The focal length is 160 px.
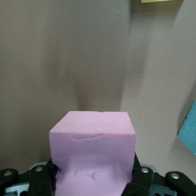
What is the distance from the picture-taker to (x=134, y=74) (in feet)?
0.757

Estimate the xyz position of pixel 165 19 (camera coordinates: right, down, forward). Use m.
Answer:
(0.095, -0.109, 0.215)

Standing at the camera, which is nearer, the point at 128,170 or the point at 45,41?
the point at 128,170

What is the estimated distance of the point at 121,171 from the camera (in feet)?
0.379

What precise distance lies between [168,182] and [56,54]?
21.3 cm

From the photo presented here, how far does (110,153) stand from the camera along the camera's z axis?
0.114 m

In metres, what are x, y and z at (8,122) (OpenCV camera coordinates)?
(-0.146, 0.040, 0.264)

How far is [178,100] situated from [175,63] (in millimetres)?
55

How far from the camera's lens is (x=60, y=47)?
23.6cm

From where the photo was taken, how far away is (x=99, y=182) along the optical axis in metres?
0.119

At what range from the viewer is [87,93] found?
24.2cm

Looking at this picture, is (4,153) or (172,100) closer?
(172,100)

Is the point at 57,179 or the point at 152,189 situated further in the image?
the point at 57,179

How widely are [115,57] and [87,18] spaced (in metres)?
0.067

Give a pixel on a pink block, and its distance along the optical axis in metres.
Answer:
(92, 157), 0.116 metres

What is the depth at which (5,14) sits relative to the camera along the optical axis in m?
0.237

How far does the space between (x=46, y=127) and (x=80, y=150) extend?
6.24 inches

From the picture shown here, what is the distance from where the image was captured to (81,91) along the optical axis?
0.243m
